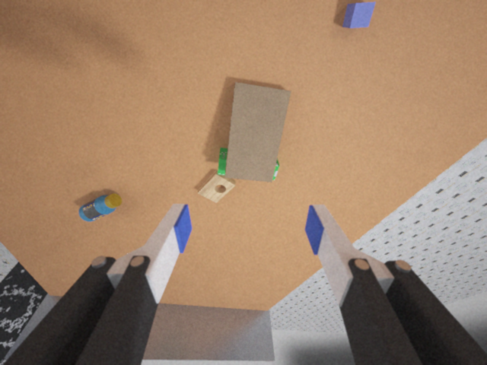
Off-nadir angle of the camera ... 41 degrees
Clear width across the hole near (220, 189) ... 2.5 cm
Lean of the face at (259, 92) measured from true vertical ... 72 degrees
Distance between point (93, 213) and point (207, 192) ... 25.0 cm
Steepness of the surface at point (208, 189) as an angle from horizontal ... 1 degree
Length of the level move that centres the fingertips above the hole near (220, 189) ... 19.7 cm
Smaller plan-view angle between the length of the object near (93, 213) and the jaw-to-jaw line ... 27 degrees
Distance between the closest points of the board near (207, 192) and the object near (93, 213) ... 17.4 cm
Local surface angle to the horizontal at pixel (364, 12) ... 0 degrees
